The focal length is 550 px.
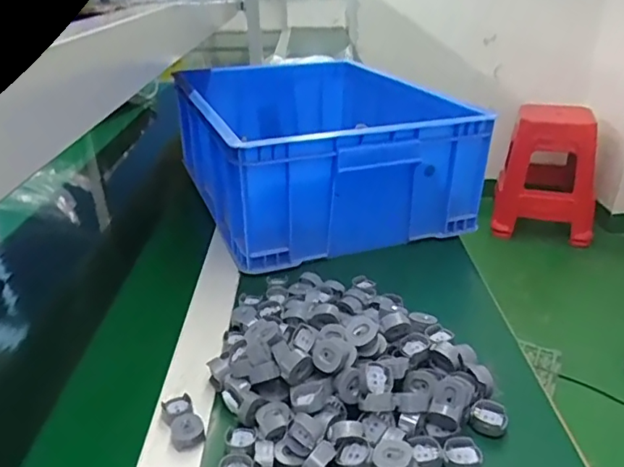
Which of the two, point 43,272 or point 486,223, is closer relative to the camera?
point 43,272

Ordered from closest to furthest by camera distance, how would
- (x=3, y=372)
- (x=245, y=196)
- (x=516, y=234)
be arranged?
(x=245, y=196)
(x=3, y=372)
(x=516, y=234)

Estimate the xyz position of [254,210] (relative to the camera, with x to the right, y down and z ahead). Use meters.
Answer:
(-0.067, -0.027, 0.631)

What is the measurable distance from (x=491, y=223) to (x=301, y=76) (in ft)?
4.909

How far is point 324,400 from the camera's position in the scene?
1.445 ft

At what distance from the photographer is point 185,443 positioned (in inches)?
16.81

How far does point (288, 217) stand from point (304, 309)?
5.71 inches

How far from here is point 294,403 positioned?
0.431 m

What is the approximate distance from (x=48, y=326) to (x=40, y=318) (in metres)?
0.027

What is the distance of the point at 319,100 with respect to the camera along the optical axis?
1034 mm

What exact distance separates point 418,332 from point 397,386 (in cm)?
7.8

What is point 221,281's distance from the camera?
0.666 meters

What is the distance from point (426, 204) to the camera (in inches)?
28.16

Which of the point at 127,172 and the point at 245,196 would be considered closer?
the point at 245,196

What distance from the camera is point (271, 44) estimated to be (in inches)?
98.28

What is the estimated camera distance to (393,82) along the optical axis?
0.917 m

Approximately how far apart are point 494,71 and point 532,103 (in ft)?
0.660

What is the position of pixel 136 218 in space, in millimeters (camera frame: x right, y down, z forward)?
(-489, -41, 1522)

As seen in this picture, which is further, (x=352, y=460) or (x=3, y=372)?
(x=3, y=372)

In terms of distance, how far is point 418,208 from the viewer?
0.715 m

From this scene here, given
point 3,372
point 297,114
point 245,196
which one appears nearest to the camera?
point 245,196

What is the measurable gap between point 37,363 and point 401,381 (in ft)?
3.640

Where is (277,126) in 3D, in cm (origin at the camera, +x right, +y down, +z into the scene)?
(-6.5, -20.3, 103.8)
